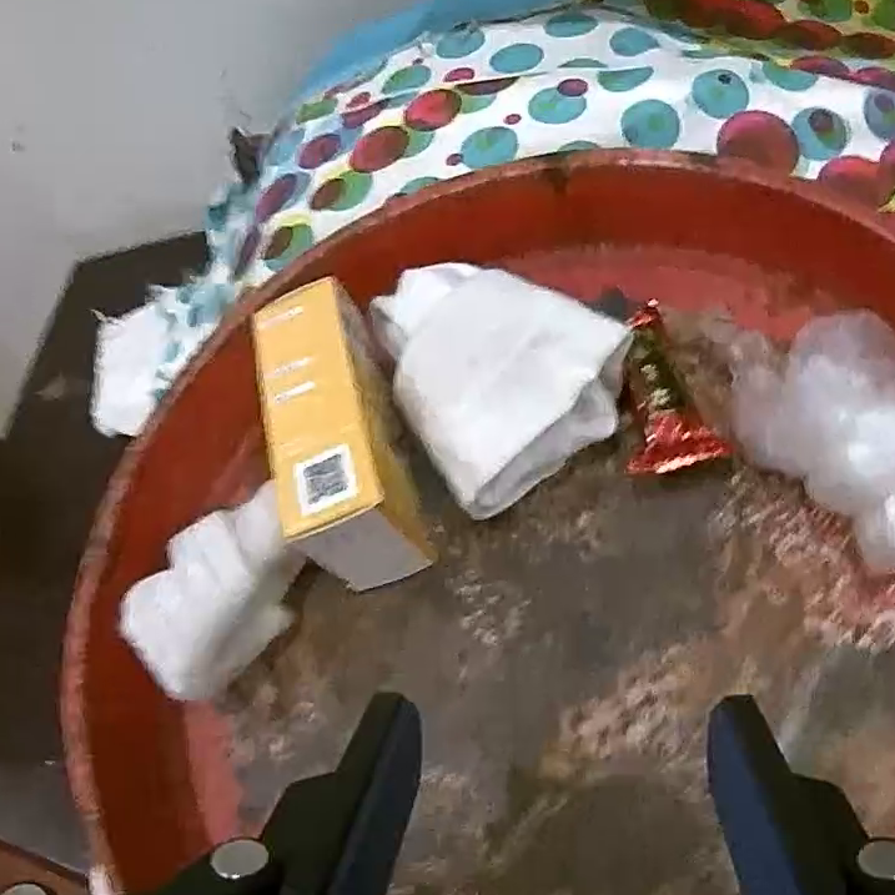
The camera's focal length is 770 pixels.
- Reading the image from its right edge, does the red foil wrapper at x=662, y=406 come later than the white sock at x=205, y=599? Answer in JSON.
- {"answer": "no"}
- A curtain drawn across the picture starting from the left side would cover which first, the white sock at x=205, y=599 or the red foil wrapper at x=662, y=406? Answer in JSON.
- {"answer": "the white sock"}
- If the image is covered over from the bottom upward, is the white sock at x=205, y=599 hidden before the red foil wrapper at x=662, y=406? Answer in JSON.
- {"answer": "yes"}
